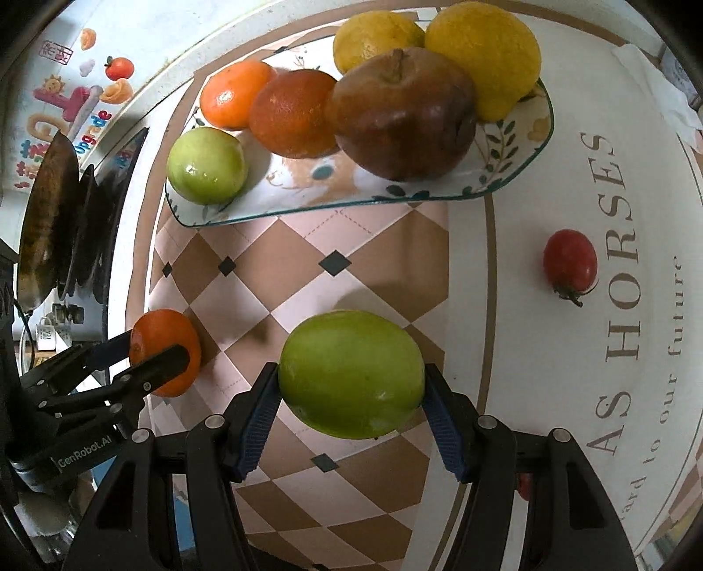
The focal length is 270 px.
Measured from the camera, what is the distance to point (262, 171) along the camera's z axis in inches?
6.33

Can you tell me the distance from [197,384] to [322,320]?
14.6 cm

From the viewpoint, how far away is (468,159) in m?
0.112

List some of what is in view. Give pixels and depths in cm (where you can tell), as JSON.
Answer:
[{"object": "lettered cloth", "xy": [571, 132]}, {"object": "green apple", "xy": [352, 374], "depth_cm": 8.8}, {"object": "leaf-patterned plate", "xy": [516, 168], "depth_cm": 9.1}]

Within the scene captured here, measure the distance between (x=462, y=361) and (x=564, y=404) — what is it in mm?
66

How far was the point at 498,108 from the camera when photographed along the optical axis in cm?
9.5

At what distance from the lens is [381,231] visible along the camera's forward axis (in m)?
0.140

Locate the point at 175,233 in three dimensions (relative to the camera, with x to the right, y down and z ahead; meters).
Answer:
(-0.157, -0.058, 0.202)

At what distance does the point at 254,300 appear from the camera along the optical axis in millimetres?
164

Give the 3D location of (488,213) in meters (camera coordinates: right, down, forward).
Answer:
(0.070, -0.044, 0.121)

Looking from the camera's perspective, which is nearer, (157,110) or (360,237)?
(360,237)

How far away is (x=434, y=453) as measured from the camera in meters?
0.123

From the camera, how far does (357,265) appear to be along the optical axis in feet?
0.469

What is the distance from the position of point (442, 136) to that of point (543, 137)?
2.38 inches

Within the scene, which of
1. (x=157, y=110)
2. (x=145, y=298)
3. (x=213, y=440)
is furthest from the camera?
(x=157, y=110)

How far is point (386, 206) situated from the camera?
0.458 feet

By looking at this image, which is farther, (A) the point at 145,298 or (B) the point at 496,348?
(A) the point at 145,298

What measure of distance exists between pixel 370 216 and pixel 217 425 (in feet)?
0.401
